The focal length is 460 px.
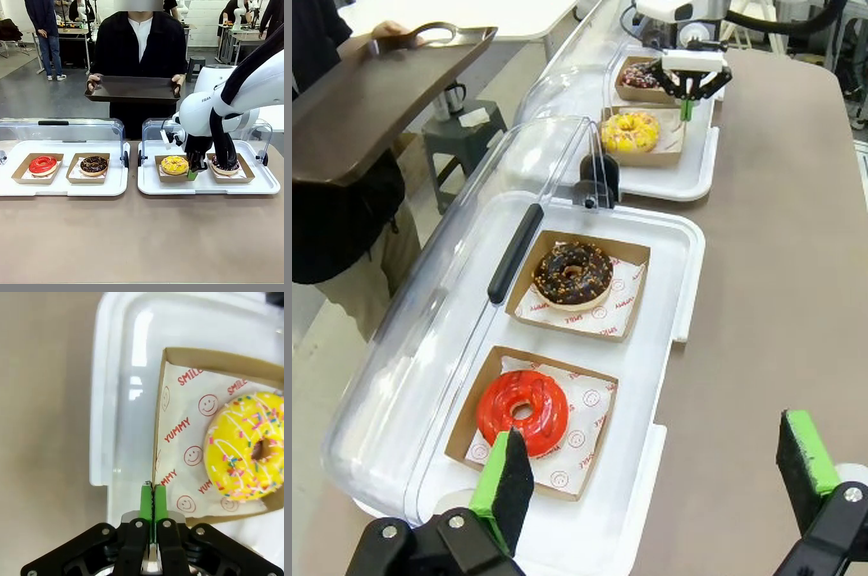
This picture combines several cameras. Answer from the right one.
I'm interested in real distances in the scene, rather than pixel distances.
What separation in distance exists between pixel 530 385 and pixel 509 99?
225.8cm

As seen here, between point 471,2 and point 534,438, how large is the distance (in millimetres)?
1436

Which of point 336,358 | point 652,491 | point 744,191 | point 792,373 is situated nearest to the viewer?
point 652,491

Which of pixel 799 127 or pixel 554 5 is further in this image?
pixel 554 5

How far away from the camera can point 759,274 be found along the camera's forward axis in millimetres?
558

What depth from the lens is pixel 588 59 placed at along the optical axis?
2.911ft

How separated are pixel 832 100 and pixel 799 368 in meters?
0.624

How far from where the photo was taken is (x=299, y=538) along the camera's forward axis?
1.172 metres

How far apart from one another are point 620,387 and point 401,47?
0.581 metres

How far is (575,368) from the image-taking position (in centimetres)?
46.7

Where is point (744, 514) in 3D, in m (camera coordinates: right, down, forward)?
(0.158, 0.223, 0.395)

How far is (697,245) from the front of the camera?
56.0 cm

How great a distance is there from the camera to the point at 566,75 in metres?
0.830

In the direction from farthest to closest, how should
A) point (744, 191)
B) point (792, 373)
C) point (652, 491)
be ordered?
point (744, 191), point (792, 373), point (652, 491)

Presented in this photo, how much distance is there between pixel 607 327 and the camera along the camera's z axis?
0.525 metres

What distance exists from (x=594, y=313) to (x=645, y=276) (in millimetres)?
74

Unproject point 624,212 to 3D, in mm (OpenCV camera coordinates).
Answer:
(57, -98, 600)

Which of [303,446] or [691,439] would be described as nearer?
[691,439]

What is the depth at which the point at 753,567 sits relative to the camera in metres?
0.364

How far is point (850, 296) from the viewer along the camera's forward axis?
52.8 centimetres

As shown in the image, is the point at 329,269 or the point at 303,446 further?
the point at 303,446

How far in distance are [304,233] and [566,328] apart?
1.651 feet

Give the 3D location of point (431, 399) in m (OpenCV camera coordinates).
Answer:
(-0.164, 0.123, 0.485)
